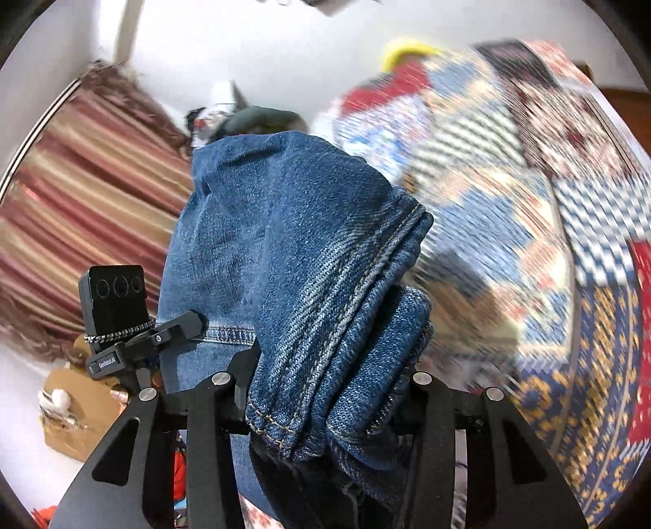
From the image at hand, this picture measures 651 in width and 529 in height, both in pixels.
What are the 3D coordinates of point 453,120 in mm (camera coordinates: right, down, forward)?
(216, -238, 307)

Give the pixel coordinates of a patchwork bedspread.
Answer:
(549, 252)

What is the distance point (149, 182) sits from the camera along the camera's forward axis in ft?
4.809

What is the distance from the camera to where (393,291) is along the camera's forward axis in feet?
0.231

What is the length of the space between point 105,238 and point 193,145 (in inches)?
39.20

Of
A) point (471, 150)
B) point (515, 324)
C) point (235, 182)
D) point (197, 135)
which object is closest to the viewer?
point (235, 182)

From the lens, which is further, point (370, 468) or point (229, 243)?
point (229, 243)

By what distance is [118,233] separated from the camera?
51.96 inches

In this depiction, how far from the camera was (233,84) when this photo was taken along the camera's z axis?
1290 mm

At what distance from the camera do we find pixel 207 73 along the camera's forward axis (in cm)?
119.9

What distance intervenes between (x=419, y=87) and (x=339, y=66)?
94.1 cm

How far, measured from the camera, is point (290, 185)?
96 millimetres

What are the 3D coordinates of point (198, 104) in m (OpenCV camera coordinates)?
(-0.943, -1.310, 1.510)

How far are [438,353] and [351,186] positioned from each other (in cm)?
20.7

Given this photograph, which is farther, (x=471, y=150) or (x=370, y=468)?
(x=471, y=150)

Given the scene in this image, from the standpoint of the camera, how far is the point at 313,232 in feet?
0.264

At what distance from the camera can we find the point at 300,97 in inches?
51.58

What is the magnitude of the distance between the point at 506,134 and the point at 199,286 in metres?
0.417
